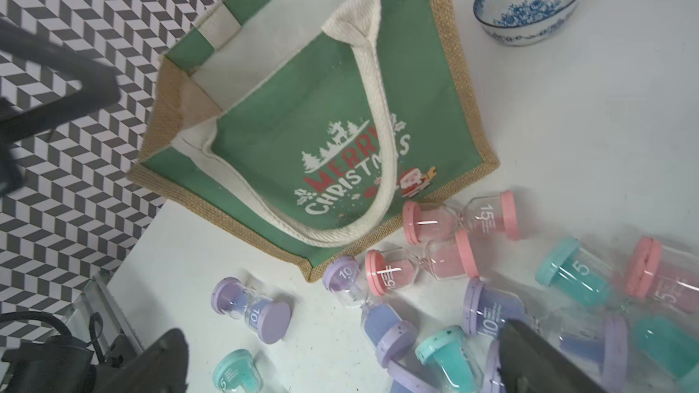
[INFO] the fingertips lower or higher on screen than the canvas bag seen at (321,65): Lower.
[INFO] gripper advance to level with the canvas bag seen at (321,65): 0.14 m.
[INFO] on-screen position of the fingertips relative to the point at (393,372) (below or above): Above.
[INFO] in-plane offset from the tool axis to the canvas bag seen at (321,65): 0.00 m left; 0.05 m up.
